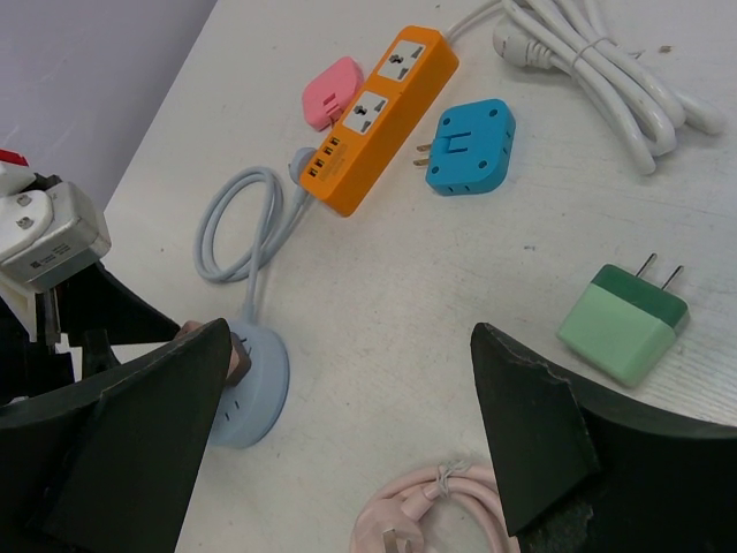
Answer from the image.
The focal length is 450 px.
If the lens is focused on the pink plug at pixel x=328, y=95, should I tell the photographer to turn the focus nearer or farther to sharpen the green two-pronged plug at pixel x=625, y=322?
[a] nearer
[b] farther
a
Trimming the picture from its right side, which would disappear sooner: the orange power strip or the green two-pronged plug at pixel x=625, y=322?
[a] the green two-pronged plug
[b] the orange power strip
a
Suppose you stand behind the camera facing the same way. Which shoulder, left or right, is the green two-pronged plug at pixel x=625, y=322 farther from?
[a] left
[b] right
a
